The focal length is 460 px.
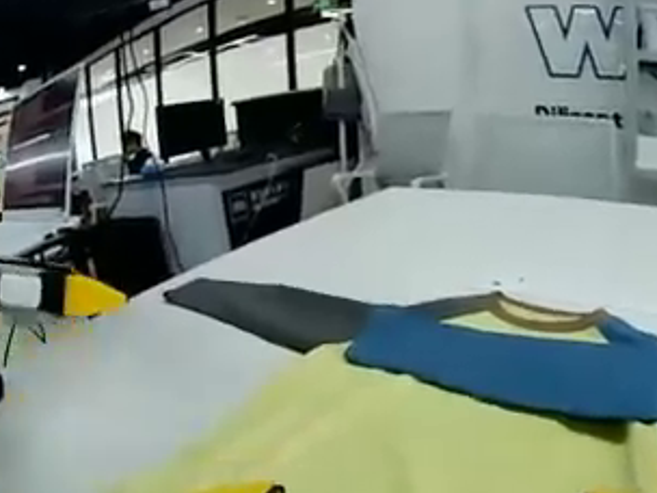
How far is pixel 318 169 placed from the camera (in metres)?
2.65

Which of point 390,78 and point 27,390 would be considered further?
point 390,78

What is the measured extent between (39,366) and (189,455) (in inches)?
11.95

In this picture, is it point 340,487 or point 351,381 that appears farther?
point 351,381

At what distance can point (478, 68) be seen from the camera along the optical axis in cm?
252.5

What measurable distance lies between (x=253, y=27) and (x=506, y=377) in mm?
4365

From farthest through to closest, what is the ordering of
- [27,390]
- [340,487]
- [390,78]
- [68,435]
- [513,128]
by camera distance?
[390,78] > [513,128] > [27,390] > [68,435] > [340,487]

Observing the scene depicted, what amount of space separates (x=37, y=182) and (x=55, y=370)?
346 mm

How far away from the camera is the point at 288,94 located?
3.65m

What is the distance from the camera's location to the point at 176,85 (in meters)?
4.82

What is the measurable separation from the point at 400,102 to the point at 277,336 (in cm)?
235.4

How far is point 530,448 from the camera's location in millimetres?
262

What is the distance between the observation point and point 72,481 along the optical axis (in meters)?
0.28

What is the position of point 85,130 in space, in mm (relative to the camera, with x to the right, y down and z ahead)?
(-3805, -1819, 6206)

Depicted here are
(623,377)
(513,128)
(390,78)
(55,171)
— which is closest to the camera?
(623,377)

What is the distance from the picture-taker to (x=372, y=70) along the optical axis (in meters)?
2.63

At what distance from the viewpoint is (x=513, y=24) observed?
2.33m

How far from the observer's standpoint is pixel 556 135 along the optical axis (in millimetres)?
1257

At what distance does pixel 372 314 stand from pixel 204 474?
252mm

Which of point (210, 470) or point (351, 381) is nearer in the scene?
point (210, 470)

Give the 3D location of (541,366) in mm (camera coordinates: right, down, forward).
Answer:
(177, 100, 343)

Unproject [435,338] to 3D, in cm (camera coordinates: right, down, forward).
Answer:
(9.9, 8.6, 41.2)

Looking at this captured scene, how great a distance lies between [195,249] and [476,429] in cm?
226.4
